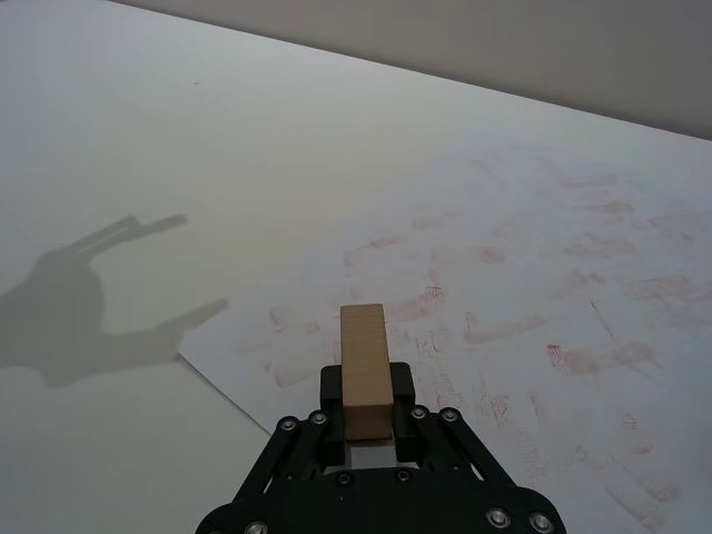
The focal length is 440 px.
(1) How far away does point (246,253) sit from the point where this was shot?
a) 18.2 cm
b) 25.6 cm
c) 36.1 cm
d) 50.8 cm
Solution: b
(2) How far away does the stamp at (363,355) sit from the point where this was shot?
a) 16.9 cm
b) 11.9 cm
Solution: a
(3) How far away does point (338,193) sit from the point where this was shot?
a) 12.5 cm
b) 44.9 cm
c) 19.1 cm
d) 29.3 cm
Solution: d
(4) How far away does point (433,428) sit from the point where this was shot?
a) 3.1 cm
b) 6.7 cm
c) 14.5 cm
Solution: c
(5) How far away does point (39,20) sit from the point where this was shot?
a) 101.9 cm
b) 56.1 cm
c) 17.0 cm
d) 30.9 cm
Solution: b
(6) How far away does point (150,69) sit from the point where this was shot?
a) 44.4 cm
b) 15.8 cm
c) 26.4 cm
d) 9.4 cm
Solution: a
